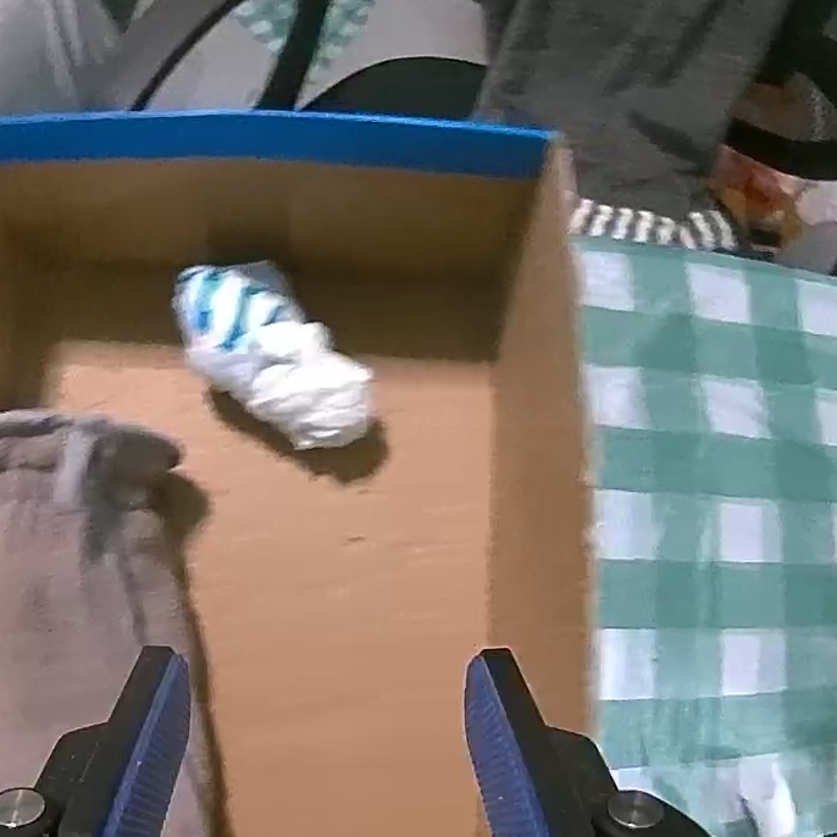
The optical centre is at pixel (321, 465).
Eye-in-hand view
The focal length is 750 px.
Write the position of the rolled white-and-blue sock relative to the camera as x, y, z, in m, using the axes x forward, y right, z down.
(0.275, -0.017, -0.043)
